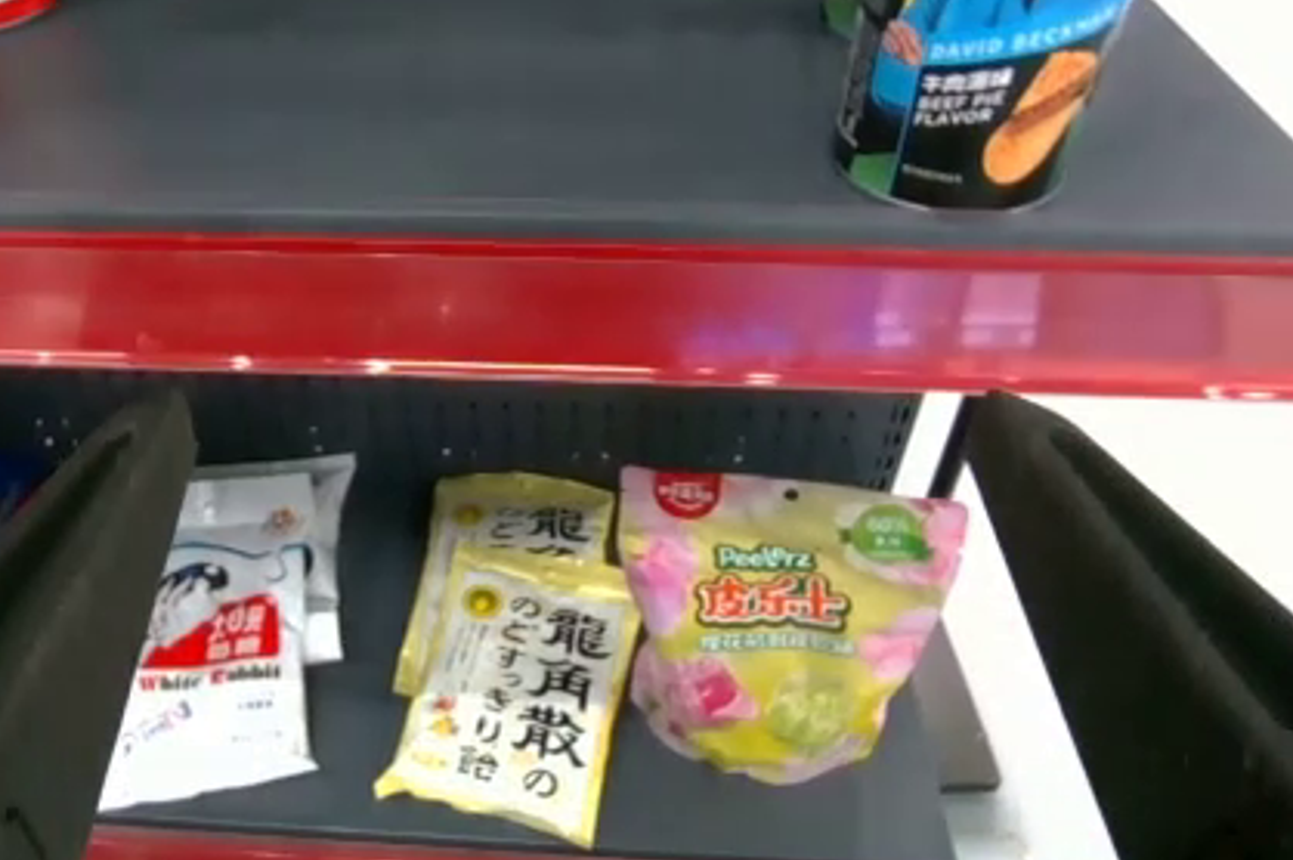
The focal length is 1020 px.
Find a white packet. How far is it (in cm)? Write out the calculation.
Pixel: (214, 713)
Endpoints: (203, 485), (207, 791)
Span in pixels = sqrt((207 - 203)^2 + (791 - 485)^2) = 306 px
Real span: about 21.0 cm
Depth = focal length * real span / span in pixels = 1020 * 21.0 / 306 = 70.0 cm
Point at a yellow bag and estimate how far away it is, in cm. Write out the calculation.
Pixel: (505, 750)
Endpoints: (433, 666), (613, 711)
Span in pixels = sqrt((613 - 433)^2 + (711 - 666)^2) = 186 px
Real span: about 11.8 cm
Depth = focal length * real span / span in pixels = 1020 * 11.8 / 186 = 64.7 cm
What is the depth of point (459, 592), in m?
0.702
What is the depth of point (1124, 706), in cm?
9.5
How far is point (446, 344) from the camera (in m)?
0.293
